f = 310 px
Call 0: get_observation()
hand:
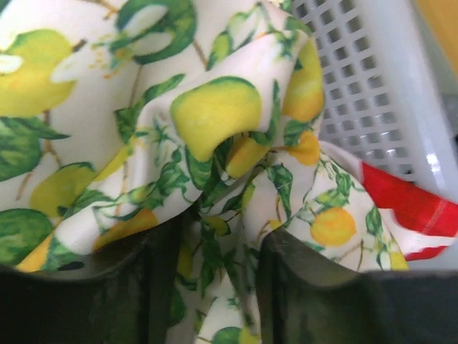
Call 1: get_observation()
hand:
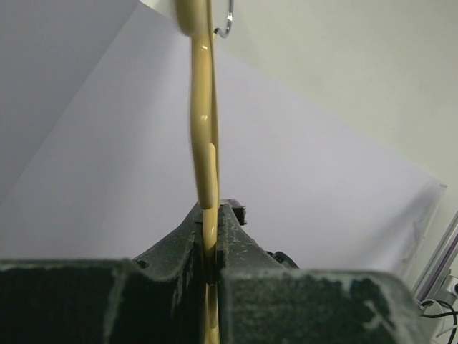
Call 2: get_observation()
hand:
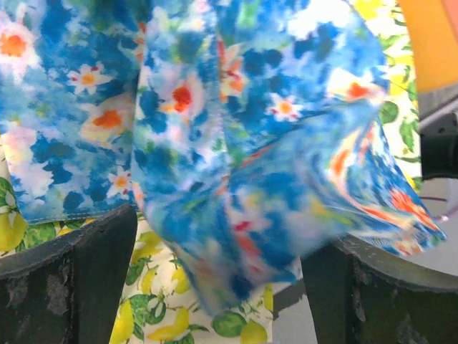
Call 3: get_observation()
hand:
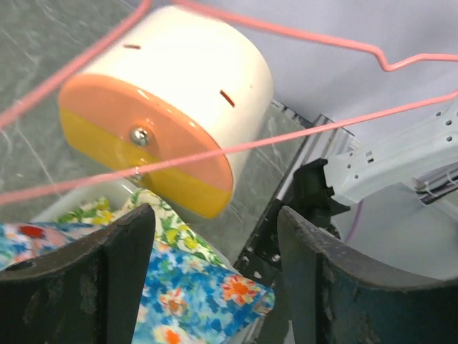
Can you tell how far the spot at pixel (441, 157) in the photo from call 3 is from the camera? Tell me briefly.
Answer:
Estimated at 13.0 in.
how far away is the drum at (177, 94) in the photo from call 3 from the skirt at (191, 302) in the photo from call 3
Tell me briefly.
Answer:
~8.6 in
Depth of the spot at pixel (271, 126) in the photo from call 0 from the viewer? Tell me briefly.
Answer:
Roughly 3.5 in.
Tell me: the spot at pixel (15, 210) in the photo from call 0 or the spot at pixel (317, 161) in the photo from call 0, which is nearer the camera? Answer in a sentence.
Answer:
The closer one is the spot at pixel (15, 210) in the photo from call 0.
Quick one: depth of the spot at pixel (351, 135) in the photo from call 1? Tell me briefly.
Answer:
32.1 in or so.
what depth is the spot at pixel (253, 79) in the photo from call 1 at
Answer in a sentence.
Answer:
I'd say 33.4 in.
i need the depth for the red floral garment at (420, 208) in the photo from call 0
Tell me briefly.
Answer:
Looks like 6.1 in.
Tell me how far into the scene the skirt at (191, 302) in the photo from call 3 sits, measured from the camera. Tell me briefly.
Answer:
Around 13.1 in.
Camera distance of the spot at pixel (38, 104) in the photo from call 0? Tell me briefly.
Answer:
About 3.1 in from the camera.
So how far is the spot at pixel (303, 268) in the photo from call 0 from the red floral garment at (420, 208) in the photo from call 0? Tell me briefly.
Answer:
About 4.3 in.
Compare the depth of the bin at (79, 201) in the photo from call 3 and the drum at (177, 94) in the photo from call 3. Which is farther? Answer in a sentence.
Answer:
The bin is more distant.
